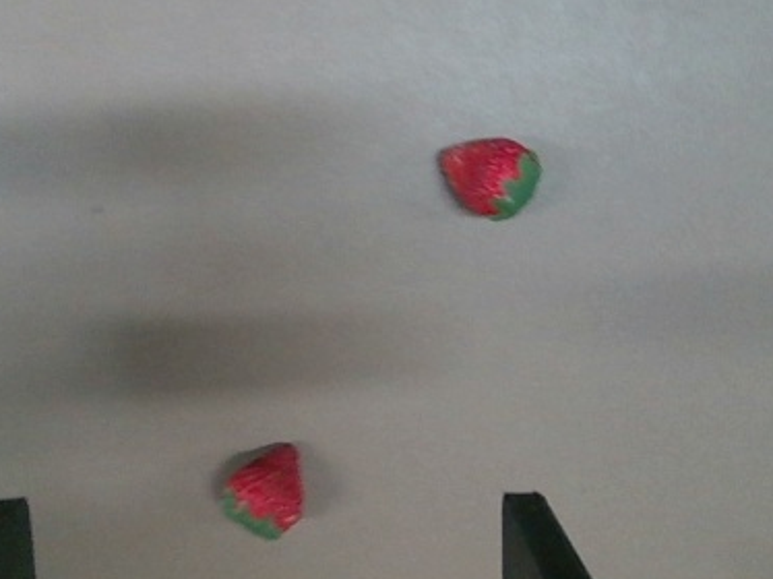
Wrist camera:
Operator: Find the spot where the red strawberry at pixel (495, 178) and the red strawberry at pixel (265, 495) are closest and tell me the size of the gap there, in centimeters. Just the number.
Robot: 12.5
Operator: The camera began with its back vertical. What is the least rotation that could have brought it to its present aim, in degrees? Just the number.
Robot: 76
